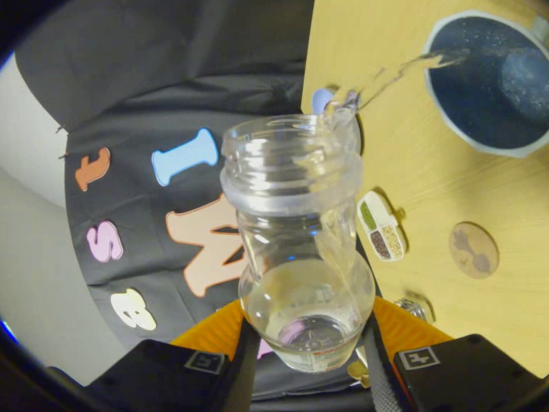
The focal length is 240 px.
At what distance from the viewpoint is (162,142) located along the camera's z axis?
3.078 ft

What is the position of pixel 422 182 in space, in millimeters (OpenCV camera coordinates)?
(205, -39, 283)

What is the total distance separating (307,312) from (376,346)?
0.116ft

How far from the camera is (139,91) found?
1.006 meters

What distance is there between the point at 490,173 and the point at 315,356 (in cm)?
24.2

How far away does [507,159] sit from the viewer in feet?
0.430

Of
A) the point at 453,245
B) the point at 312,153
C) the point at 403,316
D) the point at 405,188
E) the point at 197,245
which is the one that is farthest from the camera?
the point at 197,245

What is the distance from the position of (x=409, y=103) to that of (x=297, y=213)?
28.2 cm

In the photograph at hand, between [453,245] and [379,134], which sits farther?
[379,134]

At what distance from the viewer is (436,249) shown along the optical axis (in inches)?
11.42

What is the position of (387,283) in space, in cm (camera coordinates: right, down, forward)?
(27.5, 22.7, 51.1)

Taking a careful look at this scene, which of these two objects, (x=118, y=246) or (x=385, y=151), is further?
(x=118, y=246)

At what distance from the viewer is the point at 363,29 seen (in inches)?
9.60

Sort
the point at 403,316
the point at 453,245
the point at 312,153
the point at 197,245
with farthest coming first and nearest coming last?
the point at 197,245 > the point at 453,245 > the point at 403,316 > the point at 312,153

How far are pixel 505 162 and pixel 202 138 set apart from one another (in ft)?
3.129

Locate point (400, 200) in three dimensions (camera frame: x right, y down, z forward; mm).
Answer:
(210, -11, 354)

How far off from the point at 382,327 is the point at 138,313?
1.115 meters

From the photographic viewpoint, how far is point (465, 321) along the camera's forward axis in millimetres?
233

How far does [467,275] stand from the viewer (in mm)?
227

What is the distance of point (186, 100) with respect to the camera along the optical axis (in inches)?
38.42

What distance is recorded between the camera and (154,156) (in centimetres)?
93.1

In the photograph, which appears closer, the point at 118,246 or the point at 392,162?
the point at 392,162

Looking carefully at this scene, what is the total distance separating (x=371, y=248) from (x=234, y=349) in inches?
21.09
